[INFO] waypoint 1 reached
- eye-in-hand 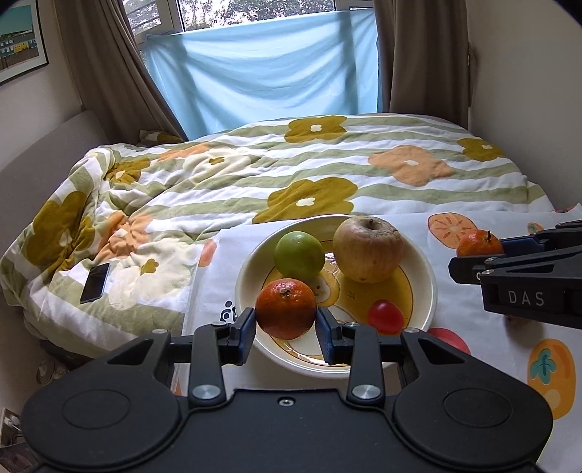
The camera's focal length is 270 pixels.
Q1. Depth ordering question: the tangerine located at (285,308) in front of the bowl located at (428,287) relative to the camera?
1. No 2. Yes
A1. 2

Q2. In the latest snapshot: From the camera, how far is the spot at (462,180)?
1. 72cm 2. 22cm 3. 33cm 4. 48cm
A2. 1

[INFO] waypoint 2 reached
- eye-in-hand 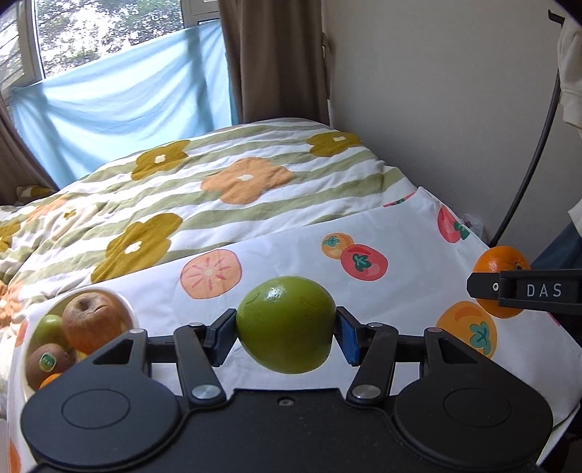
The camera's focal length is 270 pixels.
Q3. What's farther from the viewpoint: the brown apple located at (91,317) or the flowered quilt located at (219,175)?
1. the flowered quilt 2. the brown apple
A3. 1

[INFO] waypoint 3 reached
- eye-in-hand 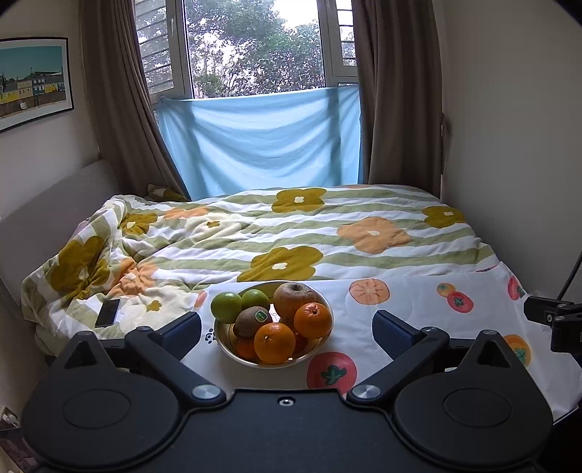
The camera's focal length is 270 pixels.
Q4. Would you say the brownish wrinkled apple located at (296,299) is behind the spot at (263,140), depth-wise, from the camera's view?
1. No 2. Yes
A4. 1

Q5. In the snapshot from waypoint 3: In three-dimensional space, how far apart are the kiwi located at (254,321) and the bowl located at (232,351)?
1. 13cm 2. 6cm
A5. 2

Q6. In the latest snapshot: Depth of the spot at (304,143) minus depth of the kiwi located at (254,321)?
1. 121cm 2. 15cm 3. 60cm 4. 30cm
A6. 1

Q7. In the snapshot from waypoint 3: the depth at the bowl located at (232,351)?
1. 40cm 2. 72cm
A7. 1

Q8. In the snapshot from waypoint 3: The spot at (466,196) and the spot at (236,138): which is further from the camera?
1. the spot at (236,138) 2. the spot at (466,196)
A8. 1

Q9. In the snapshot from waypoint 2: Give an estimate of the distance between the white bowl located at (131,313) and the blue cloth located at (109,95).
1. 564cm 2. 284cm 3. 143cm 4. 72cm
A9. 3

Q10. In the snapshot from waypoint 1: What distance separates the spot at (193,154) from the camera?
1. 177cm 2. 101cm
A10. 2

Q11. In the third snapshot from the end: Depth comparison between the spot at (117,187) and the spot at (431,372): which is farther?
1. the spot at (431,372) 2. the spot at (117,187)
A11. 2

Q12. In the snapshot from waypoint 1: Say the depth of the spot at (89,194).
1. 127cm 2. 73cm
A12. 2

